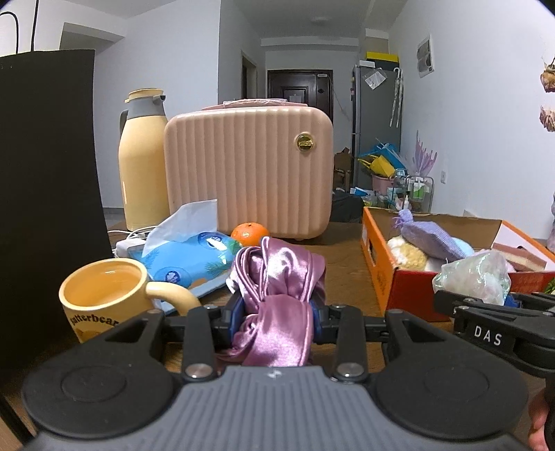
Is pixel 138,175 more remote from the camera than the purple satin scrunchie near 278,295? True or false?
Answer:
true
Based on this photo, what's the distance between pixel 138,175 and the purple satin scrunchie near 278,295 (meters)?
Answer:
0.5 m
Is pixel 159,435 nearer the camera than pixel 418,163, or is it the reverse?
Answer:
pixel 159,435
Guess how far pixel 453,176 is from the lens. [meters]
Answer:
1.4 m
i need the depth for pixel 432,125
[meters]
Answer:
1.7 m
Give me the depth of pixel 337,219. [meters]
Answer:
1.2 m
